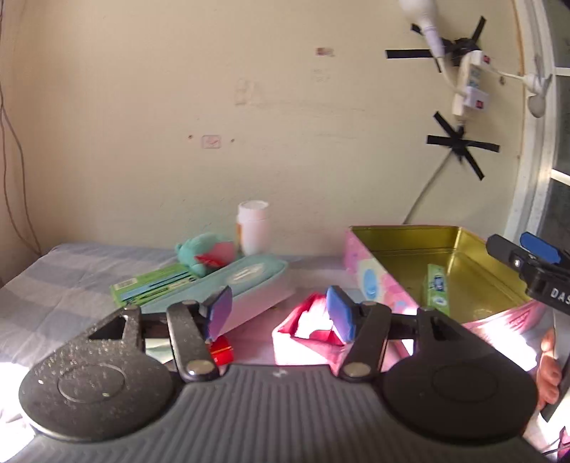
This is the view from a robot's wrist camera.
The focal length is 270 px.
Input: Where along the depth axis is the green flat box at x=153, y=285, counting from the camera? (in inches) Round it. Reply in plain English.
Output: In this image, the depth of the green flat box at x=153, y=285 is roughly 13 in.
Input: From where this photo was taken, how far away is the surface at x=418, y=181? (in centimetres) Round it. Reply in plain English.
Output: The surface at x=418, y=181 has a depth from the camera of 47 cm.
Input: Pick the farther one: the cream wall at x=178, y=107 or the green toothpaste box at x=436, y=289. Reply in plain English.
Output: From the camera's viewpoint, the farther of the cream wall at x=178, y=107 and the green toothpaste box at x=436, y=289 is the cream wall.
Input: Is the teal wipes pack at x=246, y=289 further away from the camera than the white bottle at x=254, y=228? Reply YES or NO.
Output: NO
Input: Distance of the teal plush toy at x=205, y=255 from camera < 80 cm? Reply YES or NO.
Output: YES
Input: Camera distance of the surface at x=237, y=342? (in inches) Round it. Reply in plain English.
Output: The surface at x=237, y=342 appears at a camera distance of 11 in.
